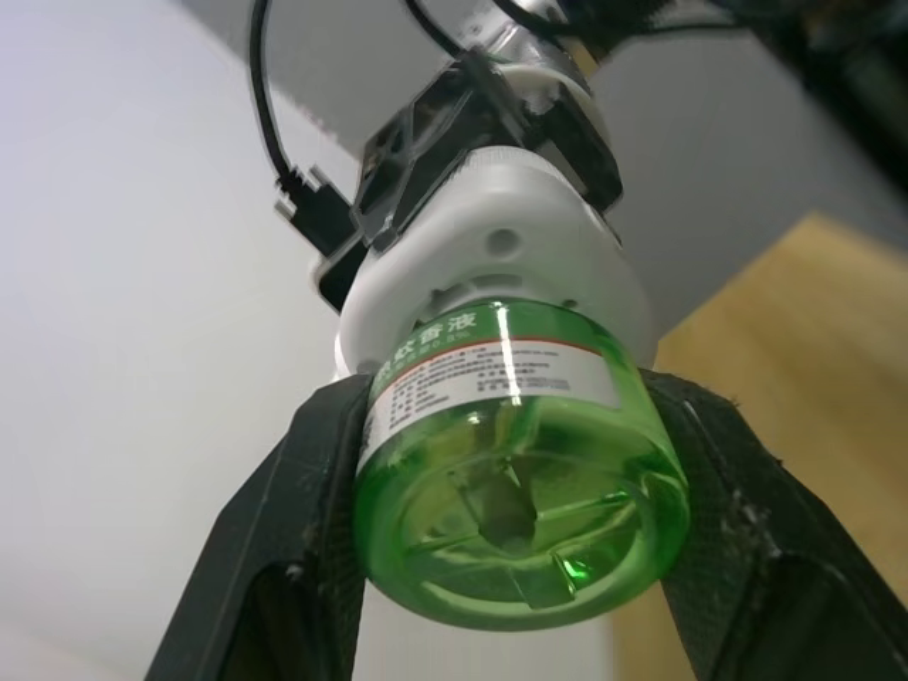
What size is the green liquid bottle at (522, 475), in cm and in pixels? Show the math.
Actual span ≈ 4.8 cm
Opposite edges: (522, 301), (522, 629)
Span in the image = 629 - 301 = 328 px
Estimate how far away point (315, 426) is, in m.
0.07
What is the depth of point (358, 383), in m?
0.08
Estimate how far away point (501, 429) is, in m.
0.07
